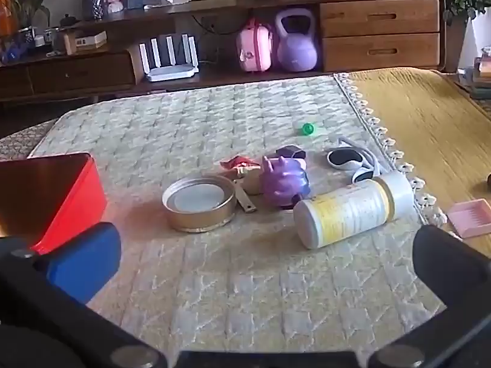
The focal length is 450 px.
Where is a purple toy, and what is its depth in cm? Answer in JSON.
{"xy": [283, 175], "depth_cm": 43.3}
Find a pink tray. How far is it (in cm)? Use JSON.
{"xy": [471, 218], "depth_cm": 39.4}
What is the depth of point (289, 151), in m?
0.54
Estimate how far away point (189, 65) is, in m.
2.08
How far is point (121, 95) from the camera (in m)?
2.02
